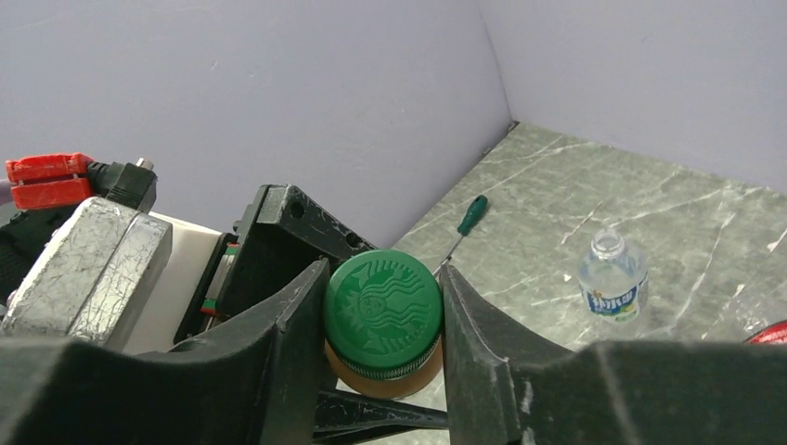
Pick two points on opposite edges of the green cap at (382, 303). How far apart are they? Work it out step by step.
Real size ~ 3.9 cm
Edges: (382, 249), (382, 379)
Size in pixels = 379 - 249 = 130 px
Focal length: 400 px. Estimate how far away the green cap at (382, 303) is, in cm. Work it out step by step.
Depth = focal length * real size / size in pixels = 400 * 3.9 / 130 = 12.0 cm
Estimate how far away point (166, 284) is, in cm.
15.2
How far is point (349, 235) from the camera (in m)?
0.195
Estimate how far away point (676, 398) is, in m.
0.030
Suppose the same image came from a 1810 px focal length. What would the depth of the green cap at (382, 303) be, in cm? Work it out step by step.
Depth = focal length * real size / size in pixels = 1810 * 3.9 / 130 = 54.3 cm
